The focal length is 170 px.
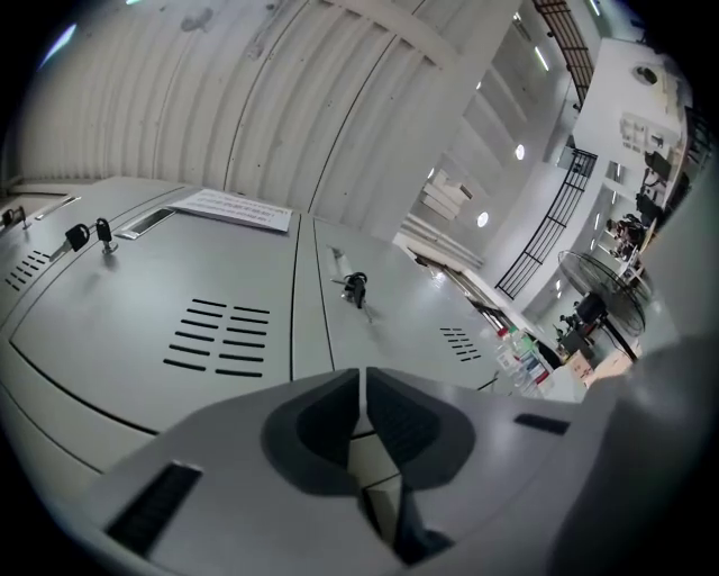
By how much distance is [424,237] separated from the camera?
190.49 inches

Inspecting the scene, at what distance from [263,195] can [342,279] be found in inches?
55.79

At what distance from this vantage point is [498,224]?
5.188 meters

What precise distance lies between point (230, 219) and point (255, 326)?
0.212 metres

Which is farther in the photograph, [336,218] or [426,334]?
[336,218]

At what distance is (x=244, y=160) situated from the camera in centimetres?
95.1

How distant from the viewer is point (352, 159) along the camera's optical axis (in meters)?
1.185

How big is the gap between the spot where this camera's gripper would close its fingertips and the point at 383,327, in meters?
0.082

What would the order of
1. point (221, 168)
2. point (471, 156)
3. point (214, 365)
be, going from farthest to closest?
1. point (471, 156)
2. point (221, 168)
3. point (214, 365)

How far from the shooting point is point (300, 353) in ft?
0.413

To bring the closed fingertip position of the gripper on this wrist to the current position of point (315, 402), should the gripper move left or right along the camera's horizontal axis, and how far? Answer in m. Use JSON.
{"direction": "left", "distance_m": 0.029}

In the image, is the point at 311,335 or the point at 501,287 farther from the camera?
the point at 501,287

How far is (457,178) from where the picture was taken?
385.6 centimetres

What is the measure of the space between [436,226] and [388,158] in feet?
13.855

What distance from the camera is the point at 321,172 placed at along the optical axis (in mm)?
1196

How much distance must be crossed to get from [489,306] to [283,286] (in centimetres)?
521.5

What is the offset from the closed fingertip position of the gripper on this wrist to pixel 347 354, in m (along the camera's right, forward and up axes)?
(-0.020, 0.035, -0.008)

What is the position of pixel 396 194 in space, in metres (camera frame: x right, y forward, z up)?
(0.280, 1.244, 0.739)

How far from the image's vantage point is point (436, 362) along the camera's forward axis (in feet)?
0.580

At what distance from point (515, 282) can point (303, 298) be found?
741.2cm

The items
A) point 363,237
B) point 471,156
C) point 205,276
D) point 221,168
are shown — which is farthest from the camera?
point 471,156

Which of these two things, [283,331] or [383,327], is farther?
[383,327]

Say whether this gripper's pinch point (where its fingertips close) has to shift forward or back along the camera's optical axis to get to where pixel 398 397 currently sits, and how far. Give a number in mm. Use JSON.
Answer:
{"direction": "back", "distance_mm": 35}

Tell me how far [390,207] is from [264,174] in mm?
1032

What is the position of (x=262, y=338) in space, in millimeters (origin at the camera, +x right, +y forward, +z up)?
(-78, 121, -41)

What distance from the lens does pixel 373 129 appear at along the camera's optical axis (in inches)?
41.75

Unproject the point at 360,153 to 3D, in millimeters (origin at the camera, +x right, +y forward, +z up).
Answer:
(-7, 1168, 1076)
